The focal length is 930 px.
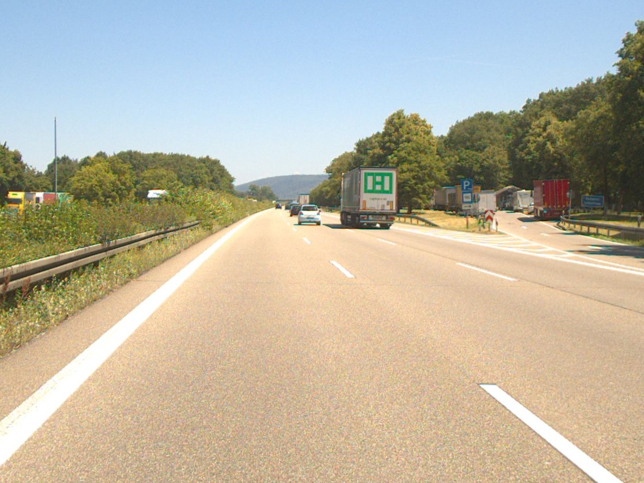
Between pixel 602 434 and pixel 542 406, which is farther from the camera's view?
pixel 542 406

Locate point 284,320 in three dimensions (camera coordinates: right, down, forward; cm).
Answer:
(-50, 100, 1235)

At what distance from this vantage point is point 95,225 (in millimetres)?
16951

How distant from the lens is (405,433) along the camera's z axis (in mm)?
6387

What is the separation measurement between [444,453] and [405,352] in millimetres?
3937

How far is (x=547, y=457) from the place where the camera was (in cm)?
582

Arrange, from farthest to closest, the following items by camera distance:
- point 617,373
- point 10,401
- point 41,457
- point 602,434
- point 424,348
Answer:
point 424,348 → point 617,373 → point 10,401 → point 602,434 → point 41,457

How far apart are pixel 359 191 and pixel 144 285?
44645mm

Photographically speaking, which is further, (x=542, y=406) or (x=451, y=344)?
(x=451, y=344)

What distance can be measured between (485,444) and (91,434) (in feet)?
8.49

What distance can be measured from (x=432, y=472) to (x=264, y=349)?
461cm

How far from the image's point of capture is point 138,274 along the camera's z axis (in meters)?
18.9

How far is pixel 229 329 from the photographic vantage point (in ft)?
36.9

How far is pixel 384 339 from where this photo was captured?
10727 mm

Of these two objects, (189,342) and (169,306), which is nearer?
(189,342)

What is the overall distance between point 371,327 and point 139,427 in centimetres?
572

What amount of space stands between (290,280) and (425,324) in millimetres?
6741

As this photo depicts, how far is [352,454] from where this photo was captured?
18.7 ft

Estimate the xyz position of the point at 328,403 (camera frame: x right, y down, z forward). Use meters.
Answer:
(0.05, 1.20, 7.30)

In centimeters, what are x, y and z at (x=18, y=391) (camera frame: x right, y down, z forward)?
(-246, 115, 752)

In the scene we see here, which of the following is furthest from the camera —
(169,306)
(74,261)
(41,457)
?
(74,261)

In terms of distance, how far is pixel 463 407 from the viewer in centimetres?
723

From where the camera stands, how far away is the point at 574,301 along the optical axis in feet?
51.3
